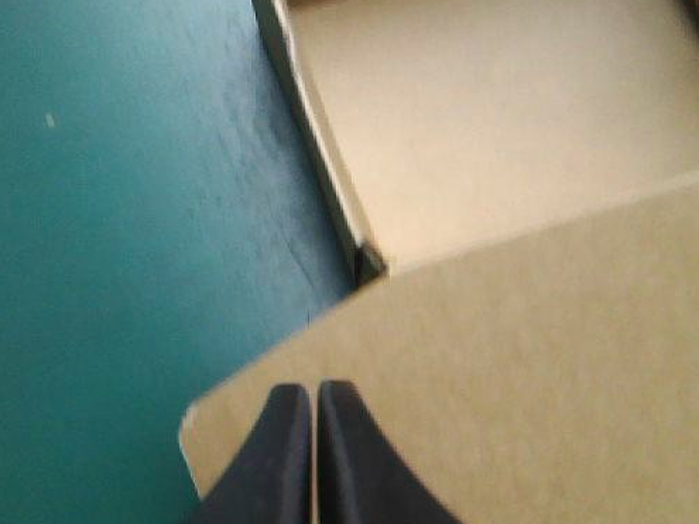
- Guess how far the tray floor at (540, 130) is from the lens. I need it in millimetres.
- 392 mm
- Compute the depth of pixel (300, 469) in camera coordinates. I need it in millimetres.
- 91 mm
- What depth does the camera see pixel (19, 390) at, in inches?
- 13.8 in
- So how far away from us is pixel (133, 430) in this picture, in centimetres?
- 34.9 cm
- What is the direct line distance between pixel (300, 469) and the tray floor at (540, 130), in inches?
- 13.2 in
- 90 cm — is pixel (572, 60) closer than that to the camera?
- yes
